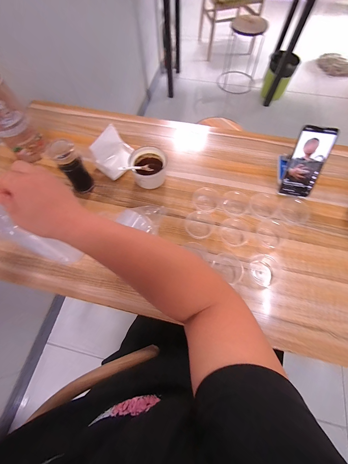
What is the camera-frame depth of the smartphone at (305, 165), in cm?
49.4
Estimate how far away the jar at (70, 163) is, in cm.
50.0
